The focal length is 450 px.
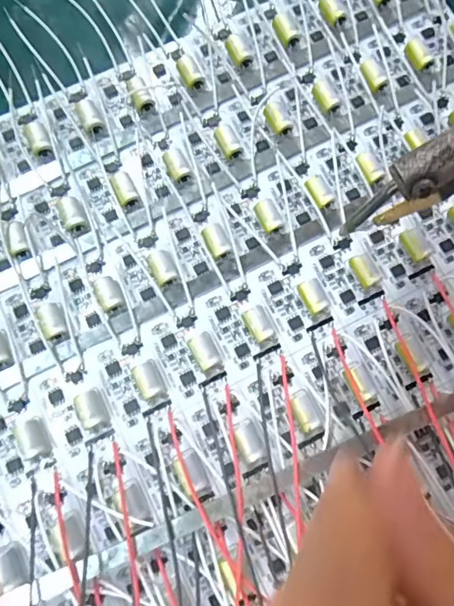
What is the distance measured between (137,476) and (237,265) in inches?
3.35

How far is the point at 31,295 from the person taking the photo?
0.176 metres

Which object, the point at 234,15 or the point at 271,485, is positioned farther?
the point at 234,15

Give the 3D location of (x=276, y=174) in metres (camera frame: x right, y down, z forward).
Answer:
(0.020, -0.052, 0.181)

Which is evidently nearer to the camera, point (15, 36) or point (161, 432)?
point (161, 432)

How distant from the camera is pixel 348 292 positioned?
0.568 feet

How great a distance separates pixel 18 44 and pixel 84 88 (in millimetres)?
33

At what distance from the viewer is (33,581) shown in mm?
151

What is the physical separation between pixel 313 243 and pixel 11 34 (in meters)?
0.155

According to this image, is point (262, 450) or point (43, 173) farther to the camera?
point (43, 173)

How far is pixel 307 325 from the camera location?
17.1 centimetres

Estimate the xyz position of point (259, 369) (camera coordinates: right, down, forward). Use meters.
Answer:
(0.012, 0.025, 0.169)

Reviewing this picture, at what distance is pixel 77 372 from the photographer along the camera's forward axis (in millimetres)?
171

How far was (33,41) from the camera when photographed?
0.189 metres

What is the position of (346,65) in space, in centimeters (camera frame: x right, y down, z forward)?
(5.1, -10.1, 18.8)

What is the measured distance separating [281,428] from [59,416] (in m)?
0.081

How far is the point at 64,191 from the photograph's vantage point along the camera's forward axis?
0.183 m

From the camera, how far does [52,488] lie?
6.49 inches

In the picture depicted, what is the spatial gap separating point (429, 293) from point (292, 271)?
53 mm

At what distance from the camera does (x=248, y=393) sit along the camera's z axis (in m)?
0.168

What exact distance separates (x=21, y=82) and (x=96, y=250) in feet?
0.265
